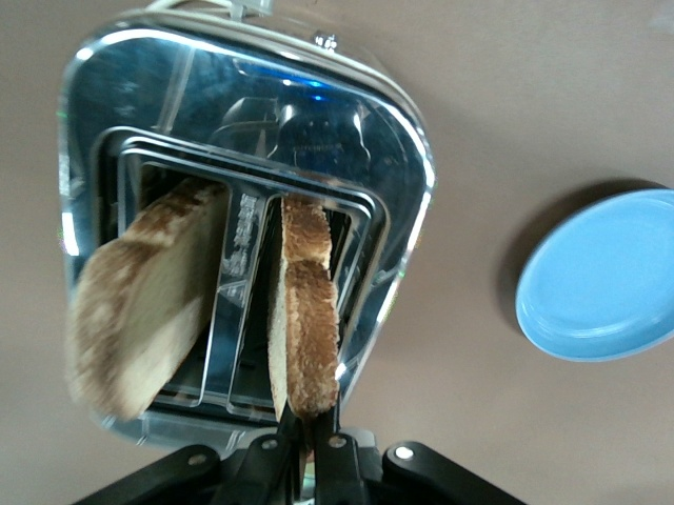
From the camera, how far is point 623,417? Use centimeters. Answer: 53 centimeters
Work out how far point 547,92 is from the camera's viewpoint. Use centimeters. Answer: 32 centimeters
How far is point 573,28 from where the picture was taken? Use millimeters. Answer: 296 millimeters
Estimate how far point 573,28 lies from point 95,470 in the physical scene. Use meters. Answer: 0.75 meters
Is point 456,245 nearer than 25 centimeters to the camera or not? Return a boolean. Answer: False
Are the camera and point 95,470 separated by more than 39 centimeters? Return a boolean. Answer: True
